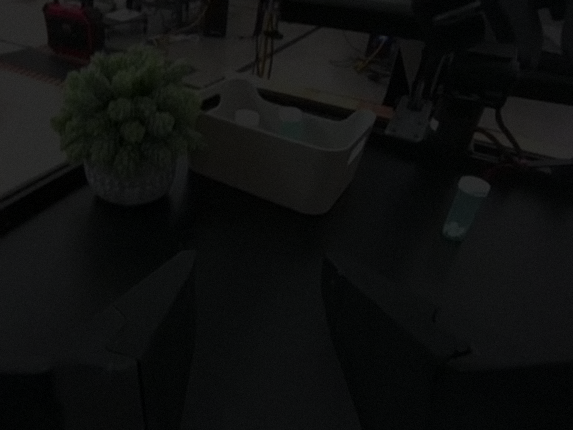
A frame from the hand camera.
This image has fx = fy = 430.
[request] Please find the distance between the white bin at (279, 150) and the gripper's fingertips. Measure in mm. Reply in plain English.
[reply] From the end effector fingertips to the white bin at (279, 150) it is 321 millimeters.
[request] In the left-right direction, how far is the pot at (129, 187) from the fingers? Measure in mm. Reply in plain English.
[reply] The horizontal offset in the image from the tool tip to the pot at (129, 187) is 100 millimeters left.
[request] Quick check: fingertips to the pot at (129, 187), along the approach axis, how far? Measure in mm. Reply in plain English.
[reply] In the gripper's forward direction, the gap from the tips to the pot at (129, 187) measures 290 millimeters.
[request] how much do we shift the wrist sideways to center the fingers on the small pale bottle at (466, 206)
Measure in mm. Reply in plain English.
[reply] The left-right offset of the small pale bottle at (466, 206) with respect to the end effector is 222 millimeters right.
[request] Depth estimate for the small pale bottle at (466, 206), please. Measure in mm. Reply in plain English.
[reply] Looking through the camera, the small pale bottle at (466, 206) is about 411 millimeters away.
